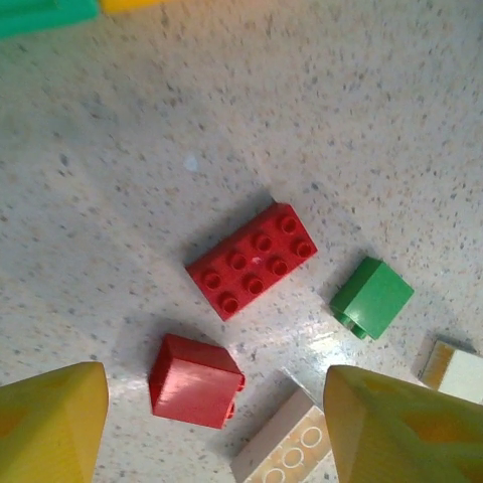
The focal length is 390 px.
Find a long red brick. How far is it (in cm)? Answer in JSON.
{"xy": [252, 259], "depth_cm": 20.2}
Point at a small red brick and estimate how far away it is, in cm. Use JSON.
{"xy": [194, 380], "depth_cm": 19.4}
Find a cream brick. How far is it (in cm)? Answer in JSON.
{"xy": [284, 456], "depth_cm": 22.3}
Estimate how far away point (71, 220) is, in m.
0.199
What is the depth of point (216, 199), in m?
0.214
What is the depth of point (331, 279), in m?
0.237
